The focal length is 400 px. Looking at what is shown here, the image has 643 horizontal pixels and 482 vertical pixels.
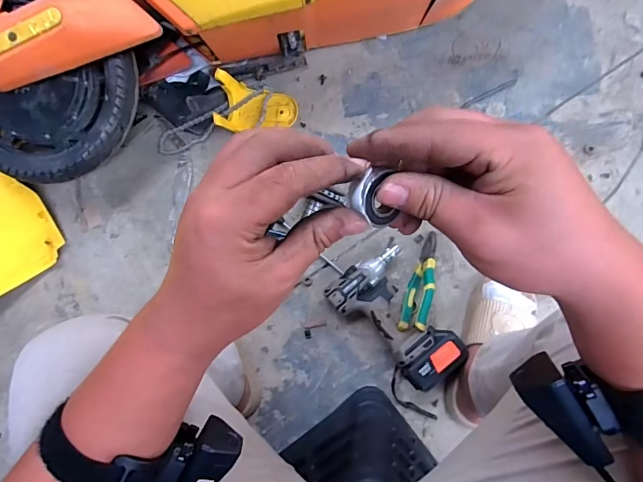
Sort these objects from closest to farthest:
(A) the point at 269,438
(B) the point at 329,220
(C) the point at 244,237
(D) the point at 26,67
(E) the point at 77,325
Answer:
(C) the point at 244,237
(B) the point at 329,220
(E) the point at 77,325
(D) the point at 26,67
(A) the point at 269,438

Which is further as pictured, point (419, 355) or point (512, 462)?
point (419, 355)

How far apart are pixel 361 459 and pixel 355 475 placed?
0.068 feet

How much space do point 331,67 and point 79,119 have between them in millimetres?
516

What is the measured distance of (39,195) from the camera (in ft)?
2.68

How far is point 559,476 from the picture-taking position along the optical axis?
0.32m

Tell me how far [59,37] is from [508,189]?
2.347 ft

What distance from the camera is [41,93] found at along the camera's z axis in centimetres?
71.6

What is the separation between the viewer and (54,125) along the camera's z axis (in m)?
0.73

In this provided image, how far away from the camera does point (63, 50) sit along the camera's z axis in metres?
0.61

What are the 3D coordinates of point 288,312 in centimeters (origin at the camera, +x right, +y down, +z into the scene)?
(-6.9, 14.5, 80.4)

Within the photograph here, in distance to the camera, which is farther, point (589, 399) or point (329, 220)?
point (589, 399)

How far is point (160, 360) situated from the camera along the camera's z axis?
21.8 centimetres

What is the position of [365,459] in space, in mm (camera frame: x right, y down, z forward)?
(56, 287, 526)

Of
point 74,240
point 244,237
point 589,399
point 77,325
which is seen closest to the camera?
point 244,237

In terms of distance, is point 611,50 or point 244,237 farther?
point 611,50

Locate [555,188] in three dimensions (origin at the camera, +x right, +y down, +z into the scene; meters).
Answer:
(0.109, -0.025, 0.192)

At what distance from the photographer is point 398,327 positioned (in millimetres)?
736

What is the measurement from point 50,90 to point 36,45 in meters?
0.13

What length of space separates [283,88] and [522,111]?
1.601 ft

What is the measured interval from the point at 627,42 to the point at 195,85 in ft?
2.87

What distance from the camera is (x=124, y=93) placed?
0.72m

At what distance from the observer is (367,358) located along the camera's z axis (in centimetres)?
78.1
